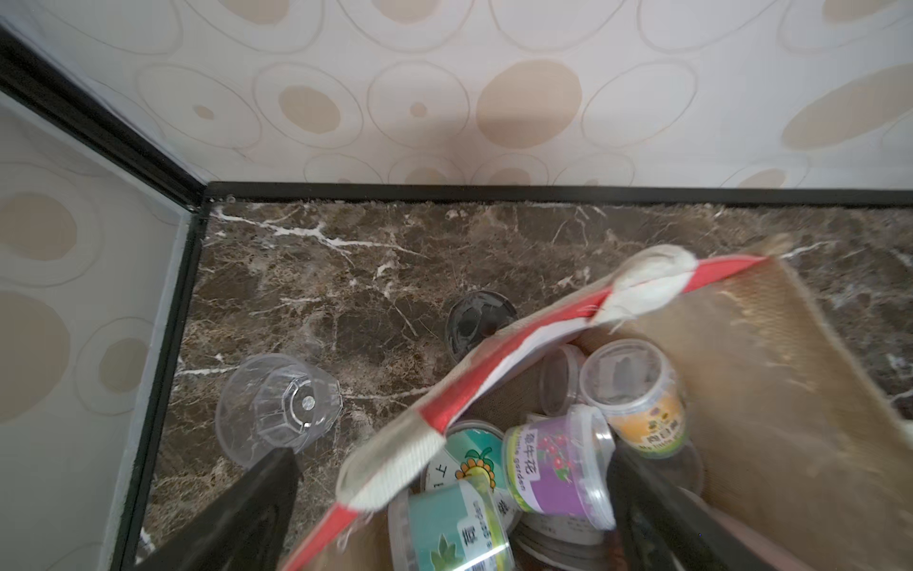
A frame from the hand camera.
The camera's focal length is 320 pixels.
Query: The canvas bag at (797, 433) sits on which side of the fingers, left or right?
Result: right
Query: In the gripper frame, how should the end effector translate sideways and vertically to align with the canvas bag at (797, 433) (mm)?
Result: 174 right, 47 down
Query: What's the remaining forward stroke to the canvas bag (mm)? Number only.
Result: 50
